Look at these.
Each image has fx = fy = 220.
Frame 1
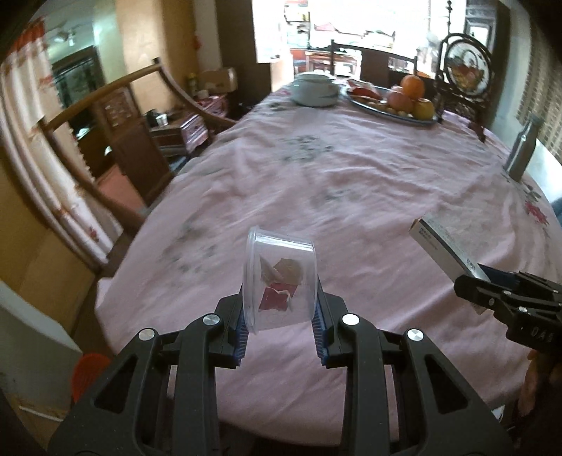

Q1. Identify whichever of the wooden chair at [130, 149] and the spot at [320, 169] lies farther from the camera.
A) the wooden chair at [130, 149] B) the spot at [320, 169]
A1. A

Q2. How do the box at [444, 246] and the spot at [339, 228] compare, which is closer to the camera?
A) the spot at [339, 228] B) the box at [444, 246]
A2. B

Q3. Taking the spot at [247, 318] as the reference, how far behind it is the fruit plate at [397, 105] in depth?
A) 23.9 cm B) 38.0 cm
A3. B

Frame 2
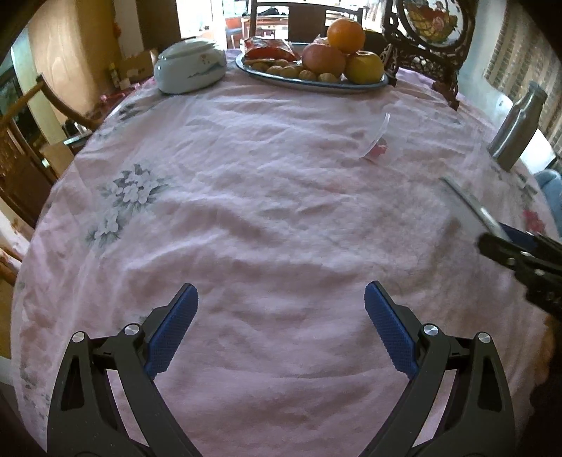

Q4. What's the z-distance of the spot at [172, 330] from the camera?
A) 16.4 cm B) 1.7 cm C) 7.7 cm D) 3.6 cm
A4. C

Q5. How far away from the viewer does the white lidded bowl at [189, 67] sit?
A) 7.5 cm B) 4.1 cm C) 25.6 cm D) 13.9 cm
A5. C

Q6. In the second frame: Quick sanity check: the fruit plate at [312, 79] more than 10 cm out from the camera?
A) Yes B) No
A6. A

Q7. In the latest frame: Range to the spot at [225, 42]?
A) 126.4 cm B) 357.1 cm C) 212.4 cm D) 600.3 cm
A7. C

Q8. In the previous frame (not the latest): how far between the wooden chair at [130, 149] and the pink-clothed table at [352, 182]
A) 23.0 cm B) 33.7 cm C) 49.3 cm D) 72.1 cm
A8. D

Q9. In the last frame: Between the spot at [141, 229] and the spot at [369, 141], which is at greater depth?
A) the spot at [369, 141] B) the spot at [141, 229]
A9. A

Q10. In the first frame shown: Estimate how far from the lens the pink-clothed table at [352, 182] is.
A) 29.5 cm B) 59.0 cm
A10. A

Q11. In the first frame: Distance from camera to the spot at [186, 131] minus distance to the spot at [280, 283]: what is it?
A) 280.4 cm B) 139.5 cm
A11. B

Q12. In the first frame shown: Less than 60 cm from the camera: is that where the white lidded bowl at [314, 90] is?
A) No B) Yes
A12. B

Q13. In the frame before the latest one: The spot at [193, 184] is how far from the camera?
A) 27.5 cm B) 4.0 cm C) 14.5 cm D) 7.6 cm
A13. A

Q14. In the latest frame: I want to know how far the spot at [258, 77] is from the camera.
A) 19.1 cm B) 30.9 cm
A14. B

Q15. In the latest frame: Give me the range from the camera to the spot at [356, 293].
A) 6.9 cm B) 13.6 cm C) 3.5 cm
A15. B

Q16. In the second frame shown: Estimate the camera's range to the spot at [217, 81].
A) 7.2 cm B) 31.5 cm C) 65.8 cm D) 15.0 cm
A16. B

